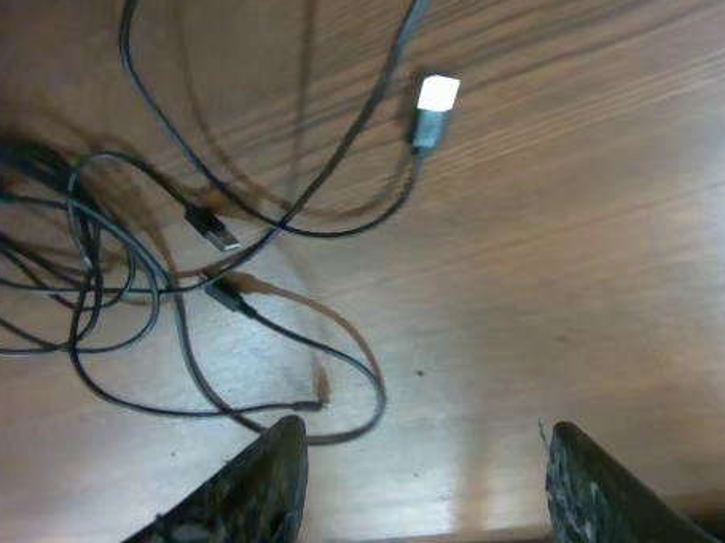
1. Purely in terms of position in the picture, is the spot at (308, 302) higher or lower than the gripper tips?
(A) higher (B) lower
A
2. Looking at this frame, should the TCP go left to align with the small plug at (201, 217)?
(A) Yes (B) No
A
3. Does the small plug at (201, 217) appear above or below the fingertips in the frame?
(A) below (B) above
B
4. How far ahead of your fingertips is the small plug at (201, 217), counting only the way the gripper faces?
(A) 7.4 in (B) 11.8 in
A
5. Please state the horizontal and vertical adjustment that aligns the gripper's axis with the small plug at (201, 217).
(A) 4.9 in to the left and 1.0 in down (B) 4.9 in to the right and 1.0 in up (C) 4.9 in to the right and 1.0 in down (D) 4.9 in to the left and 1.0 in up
A
